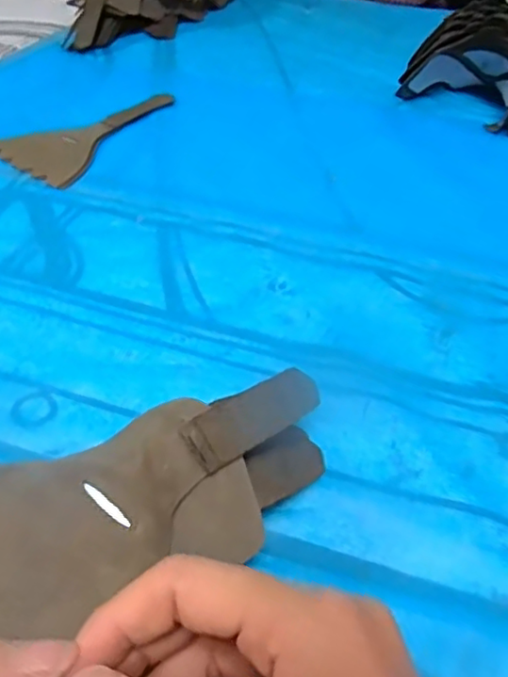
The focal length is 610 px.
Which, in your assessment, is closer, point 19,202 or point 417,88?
point 19,202

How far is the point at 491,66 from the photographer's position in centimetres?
68.5

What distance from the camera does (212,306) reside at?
0.468 m

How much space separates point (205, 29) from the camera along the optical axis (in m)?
0.891

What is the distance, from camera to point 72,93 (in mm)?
724

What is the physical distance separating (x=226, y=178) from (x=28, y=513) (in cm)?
42.7

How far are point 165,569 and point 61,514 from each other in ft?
0.261

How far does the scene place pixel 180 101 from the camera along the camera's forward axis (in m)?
0.705

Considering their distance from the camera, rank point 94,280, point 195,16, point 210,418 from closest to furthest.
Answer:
1. point 210,418
2. point 94,280
3. point 195,16

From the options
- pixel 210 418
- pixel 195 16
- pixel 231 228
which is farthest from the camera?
pixel 195 16

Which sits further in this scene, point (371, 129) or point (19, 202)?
point (371, 129)

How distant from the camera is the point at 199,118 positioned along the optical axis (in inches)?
26.49

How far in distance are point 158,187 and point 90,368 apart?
0.230 meters

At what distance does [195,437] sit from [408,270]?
28.3cm

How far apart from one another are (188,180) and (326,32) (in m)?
0.444

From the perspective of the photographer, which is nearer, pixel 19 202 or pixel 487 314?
pixel 487 314

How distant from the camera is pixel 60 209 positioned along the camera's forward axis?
21.82 inches

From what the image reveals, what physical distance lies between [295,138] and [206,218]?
16.6cm

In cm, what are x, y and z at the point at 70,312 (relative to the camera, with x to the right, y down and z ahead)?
(-13.7, -2.0, 46.2)

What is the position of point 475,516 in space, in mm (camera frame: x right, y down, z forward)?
(125, 100, 338)

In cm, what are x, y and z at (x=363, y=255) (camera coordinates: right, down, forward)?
(9.1, -6.9, 50.6)

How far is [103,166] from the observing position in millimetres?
607

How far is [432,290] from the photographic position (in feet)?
1.561
